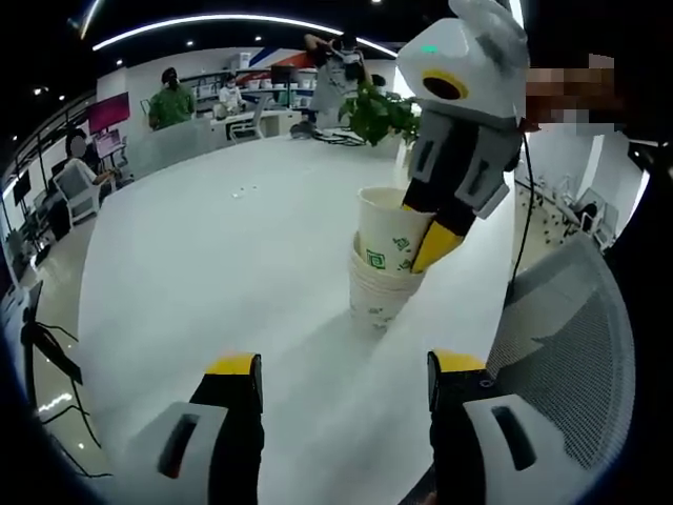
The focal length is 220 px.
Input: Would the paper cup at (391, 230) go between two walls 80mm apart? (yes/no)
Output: Yes
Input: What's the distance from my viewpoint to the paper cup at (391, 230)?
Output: 175mm
